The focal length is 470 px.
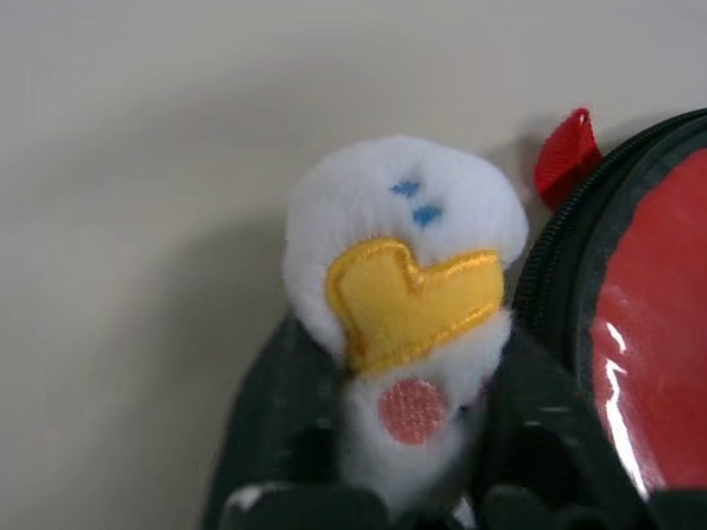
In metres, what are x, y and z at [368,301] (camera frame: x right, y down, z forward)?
(0.002, 0.005, 0.067)

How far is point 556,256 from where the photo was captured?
0.12 meters

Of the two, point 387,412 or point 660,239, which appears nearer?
point 387,412

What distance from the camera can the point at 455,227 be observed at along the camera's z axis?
0.07m

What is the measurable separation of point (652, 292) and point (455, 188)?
0.08 m

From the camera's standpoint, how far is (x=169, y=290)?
0.363 ft

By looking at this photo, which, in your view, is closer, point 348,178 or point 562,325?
point 348,178

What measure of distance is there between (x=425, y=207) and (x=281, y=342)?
3.0 cm

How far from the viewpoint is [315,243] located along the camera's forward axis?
7.1 centimetres

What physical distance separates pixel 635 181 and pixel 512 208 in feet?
0.23

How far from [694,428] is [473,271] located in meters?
0.08

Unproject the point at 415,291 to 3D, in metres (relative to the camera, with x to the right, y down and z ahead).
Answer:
(0.009, 0.004, 0.066)

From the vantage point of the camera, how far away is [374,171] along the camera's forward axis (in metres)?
0.07

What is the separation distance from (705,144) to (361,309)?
0.423 ft

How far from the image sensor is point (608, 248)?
4.53 inches

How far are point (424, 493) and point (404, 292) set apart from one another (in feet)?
0.09

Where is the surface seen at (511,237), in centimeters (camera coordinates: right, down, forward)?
(2.5, -0.4, 7.6)

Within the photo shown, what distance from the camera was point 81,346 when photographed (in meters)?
0.10

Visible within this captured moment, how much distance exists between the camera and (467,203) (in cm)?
7.2

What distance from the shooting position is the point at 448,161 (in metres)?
0.08
